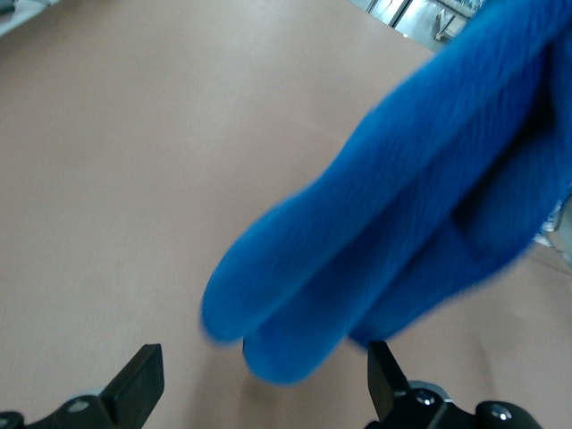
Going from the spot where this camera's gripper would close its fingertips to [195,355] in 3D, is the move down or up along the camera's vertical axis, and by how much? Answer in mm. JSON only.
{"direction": "down", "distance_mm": 90}

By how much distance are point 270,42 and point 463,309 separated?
0.725 meters

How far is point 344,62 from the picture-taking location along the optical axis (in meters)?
0.940

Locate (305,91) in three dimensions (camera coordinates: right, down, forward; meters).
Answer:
(0.037, -0.284, 0.775)

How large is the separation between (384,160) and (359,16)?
1265mm

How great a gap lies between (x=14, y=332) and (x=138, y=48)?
0.519 meters

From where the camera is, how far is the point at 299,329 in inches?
7.65

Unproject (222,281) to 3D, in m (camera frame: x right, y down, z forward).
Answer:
(-0.031, 0.029, 0.163)

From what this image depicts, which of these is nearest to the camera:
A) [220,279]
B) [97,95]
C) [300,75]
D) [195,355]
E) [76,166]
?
[220,279]

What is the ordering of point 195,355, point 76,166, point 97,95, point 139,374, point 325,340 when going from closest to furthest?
1. point 139,374
2. point 325,340
3. point 195,355
4. point 76,166
5. point 97,95

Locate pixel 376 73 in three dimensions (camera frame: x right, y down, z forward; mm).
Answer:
(250, -411, 979)

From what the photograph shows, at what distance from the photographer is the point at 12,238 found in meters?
0.374

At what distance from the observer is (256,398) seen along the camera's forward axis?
38.5 cm

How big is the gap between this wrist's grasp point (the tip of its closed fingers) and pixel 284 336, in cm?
3.7

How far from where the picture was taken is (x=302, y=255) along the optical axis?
0.490 feet

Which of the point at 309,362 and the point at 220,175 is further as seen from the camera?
the point at 220,175

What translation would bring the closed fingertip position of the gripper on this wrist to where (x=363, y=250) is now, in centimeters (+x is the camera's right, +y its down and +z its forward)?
(4.6, -4.7, 0.1)

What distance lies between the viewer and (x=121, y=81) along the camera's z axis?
1.871 feet

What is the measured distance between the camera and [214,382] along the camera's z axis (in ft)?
1.237

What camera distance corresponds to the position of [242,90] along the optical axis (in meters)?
0.686

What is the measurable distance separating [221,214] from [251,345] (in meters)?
0.307

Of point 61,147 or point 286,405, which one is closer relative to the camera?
point 286,405

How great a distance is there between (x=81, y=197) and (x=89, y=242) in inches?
2.57

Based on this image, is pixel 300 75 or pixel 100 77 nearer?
pixel 100 77

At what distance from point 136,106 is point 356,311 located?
51.8cm

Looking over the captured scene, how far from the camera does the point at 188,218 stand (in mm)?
474

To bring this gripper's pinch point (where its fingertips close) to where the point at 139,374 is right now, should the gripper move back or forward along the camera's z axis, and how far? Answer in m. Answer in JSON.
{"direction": "back", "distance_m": 0.036}
